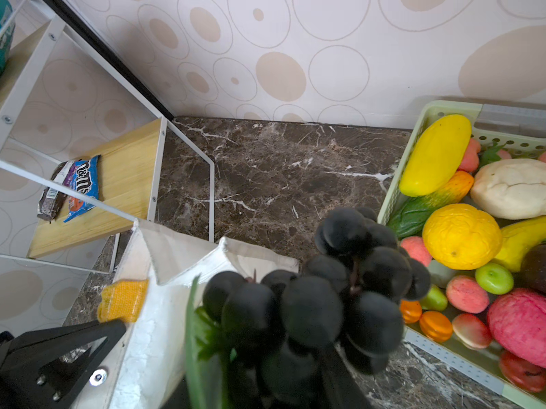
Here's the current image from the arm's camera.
Query: distance between the surface at 417,362 and the surface at 439,208 in inches?
Result: Roughly 7.4 in
Query: Could you check which is nearer to the camera, the surface at 201,114 or the surface at 1,53?
Result: The surface at 1,53
Query: Estimate the distance between the camera and the surface at 417,362. Give it in inches.
Result: Roughly 11.8 in
Query: I want to know how far the surface at 397,358 is from the camera. Give it in inches.
Result: Roughly 12.1 in
Query: What's the camera depth reading for the surface at 169,250 in inches?
Result: Roughly 9.3 in
Query: How far is the surface at 169,250 located from the surface at 397,358 in inches?
Result: Roughly 12.5 in
Query: Is the surface at 443,172 in excess of 22 in from the lens? Yes or no?
Result: No
Query: how far is it the surface at 443,172 to the surface at 1,53
Give it in inches.
Result: Roughly 21.2 in
